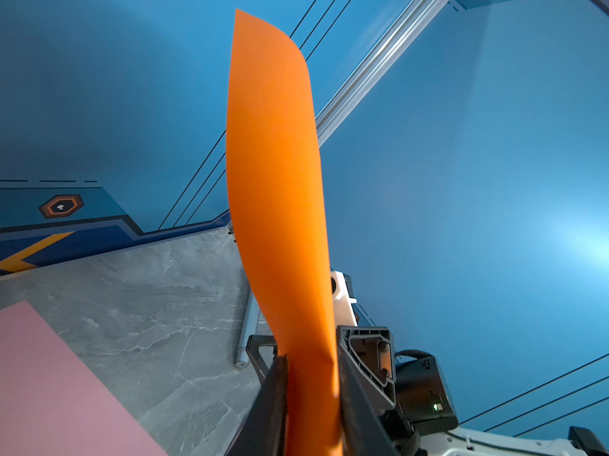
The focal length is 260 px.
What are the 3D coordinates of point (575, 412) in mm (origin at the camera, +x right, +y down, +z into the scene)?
(587, 372, 539)

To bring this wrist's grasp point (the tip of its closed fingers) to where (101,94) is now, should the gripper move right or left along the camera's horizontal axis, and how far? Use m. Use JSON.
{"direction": "left", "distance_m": 0.215}

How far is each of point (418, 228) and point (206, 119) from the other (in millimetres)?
507

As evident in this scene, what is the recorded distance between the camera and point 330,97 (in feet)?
2.031

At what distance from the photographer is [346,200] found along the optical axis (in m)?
0.678

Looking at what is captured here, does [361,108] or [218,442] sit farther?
[361,108]

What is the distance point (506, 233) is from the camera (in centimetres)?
54.6

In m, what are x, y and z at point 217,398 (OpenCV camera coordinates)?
(-0.146, 0.270, 0.443)

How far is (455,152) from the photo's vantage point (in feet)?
1.853

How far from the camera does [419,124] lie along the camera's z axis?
23.07 inches

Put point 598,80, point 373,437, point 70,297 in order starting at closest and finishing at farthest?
point 373,437 < point 70,297 < point 598,80

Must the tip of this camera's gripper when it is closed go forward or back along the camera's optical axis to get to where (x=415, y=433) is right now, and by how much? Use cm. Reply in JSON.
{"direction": "forward", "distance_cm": 19.3}

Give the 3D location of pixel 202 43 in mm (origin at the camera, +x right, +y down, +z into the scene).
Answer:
(-119, -205, 303)

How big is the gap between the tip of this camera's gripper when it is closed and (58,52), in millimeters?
313

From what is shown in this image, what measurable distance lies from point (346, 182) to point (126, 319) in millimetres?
530

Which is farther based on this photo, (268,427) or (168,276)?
(168,276)

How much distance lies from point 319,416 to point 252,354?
0.189 metres

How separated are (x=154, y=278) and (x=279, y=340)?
49.8 centimetres

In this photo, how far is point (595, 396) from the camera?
52.3 centimetres

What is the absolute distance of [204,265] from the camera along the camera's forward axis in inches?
23.74

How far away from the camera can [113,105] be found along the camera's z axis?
290mm

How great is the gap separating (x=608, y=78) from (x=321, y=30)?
54.0 centimetres

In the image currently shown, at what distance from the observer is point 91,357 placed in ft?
1.186

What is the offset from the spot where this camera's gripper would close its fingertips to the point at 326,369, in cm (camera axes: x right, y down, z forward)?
(0.4, -0.8, -1.6)

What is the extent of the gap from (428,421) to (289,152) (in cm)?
32.7

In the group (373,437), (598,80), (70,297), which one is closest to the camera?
(373,437)
